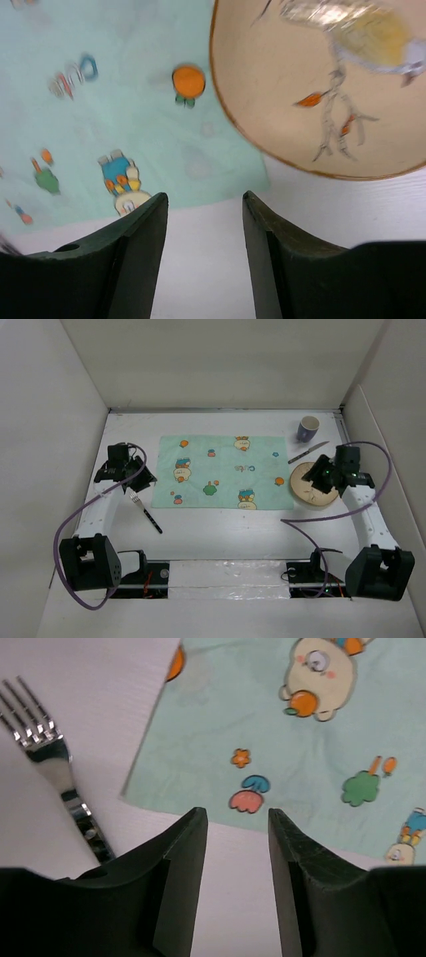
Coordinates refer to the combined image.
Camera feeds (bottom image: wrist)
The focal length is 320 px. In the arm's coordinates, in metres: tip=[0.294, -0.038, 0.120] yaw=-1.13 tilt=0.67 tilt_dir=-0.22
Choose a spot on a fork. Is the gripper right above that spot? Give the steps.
Fork: at (42, 754)
Spot straight below the gripper: (177, 752)
Offset right in the picture ≈ -0.087 m
Offset up in the picture ≈ 0.011 m
Picture right, in the arm's axes = (cos(yaw), sin(yaw)) = (cos(-1.13), sin(-1.13)) = (0.427, -0.904)
Picture up, in the arm's axes = (-sin(yaw), cos(yaw)) = (0.904, 0.427)
Move = offset right × picture right + offset up × picture up = -0.087 × (0.427, -0.904) + 0.011 × (0.904, 0.427) = (-0.027, 0.083) m
New position = tip + move = (0.294, -0.038) + (-0.027, 0.083) = (0.267, 0.045) m
Length of the move = √((-0.027)² + 0.083²) = 0.087 m
Lined up (within 0.02 m)? 0.087 ≥ 0.02, so no
